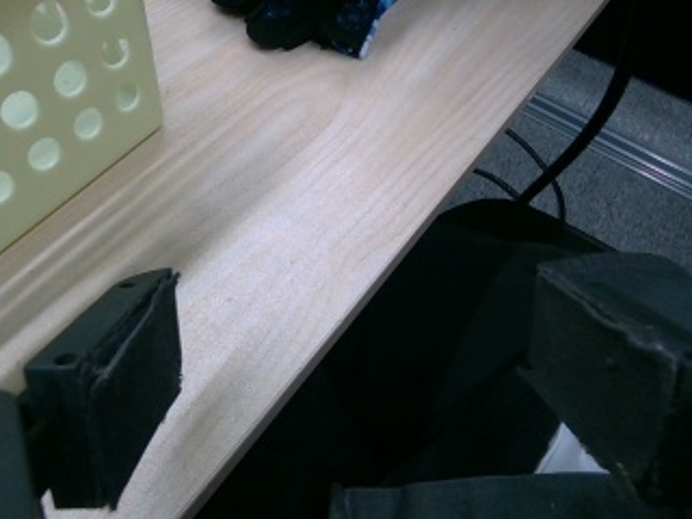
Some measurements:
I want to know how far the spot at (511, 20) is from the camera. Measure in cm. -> 22.7 cm
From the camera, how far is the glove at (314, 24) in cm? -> 19.1 cm
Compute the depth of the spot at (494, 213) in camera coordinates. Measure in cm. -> 39.1 cm
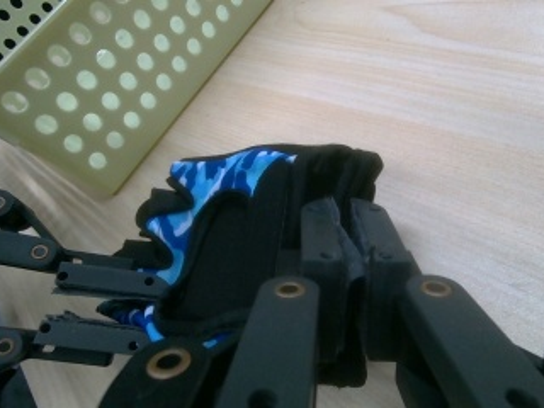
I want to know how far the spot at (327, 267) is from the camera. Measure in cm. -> 7.2 cm
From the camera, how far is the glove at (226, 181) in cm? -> 13.4 cm
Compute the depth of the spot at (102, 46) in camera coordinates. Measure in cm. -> 19.7 cm
